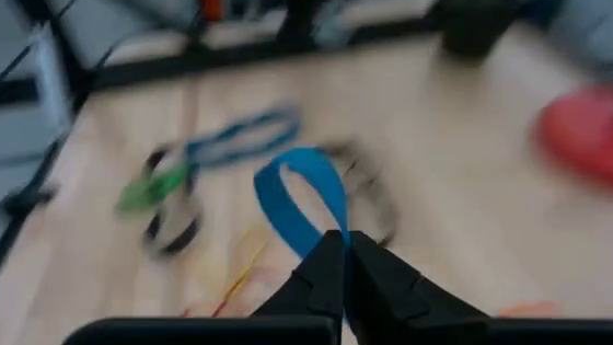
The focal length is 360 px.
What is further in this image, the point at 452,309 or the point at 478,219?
the point at 478,219

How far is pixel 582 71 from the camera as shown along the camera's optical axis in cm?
48.5

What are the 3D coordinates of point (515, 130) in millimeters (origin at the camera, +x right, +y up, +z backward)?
(245, 49, -414)

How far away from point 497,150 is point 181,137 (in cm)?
38.2

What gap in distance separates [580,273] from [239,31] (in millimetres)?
610

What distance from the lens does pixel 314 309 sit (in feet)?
0.196

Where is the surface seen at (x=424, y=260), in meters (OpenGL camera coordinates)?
(0.101, -0.076, -0.302)

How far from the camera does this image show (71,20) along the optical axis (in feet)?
1.683

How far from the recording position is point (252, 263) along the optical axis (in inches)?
12.36

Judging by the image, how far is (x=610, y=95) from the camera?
40.4 cm

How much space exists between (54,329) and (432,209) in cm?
34.6

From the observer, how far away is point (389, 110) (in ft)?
1.526

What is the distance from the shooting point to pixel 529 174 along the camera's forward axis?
36.4cm

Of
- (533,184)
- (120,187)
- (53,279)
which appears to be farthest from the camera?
(120,187)

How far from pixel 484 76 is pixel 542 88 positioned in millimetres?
75

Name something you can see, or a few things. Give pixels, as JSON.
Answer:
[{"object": "thin blue rubber band", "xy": [305, 199]}]

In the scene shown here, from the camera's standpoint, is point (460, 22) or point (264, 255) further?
point (460, 22)

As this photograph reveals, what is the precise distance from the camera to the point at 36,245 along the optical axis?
349 millimetres
